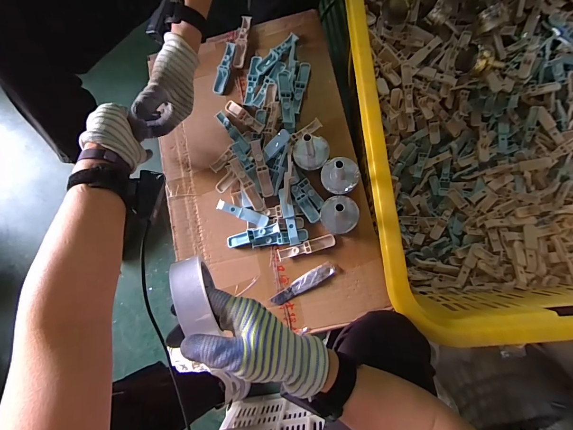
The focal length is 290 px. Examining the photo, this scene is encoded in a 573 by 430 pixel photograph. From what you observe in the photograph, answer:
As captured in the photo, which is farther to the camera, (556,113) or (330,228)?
(556,113)

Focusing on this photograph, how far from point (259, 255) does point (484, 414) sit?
2.631 ft

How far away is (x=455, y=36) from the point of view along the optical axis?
63.4cm

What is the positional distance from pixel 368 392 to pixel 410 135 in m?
0.543

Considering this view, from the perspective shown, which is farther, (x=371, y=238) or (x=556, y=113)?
(x=556, y=113)

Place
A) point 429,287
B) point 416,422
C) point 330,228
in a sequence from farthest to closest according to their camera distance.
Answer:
point 429,287
point 330,228
point 416,422

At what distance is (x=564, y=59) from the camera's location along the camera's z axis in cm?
62.6

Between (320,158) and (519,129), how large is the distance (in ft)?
1.691

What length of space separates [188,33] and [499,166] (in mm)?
660

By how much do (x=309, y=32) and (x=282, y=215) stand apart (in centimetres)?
34.6

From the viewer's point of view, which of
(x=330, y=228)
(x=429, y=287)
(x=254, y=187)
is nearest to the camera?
(x=330, y=228)

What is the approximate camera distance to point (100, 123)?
0.371 m

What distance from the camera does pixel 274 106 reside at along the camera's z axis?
0.507 m

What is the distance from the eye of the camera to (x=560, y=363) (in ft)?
2.291

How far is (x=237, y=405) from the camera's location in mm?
784

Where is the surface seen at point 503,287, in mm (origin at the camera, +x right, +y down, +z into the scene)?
(444, 149, 588)

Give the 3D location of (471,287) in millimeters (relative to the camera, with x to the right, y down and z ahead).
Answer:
(396, 155, 616)

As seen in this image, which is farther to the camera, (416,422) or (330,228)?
(330,228)

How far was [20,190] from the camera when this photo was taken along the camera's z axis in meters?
0.898

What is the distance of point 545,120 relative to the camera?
643 millimetres

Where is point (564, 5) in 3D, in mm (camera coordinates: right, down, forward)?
(605, -455, 627)

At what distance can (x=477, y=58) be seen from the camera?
56.6 cm

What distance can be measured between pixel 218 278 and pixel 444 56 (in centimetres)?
65.2
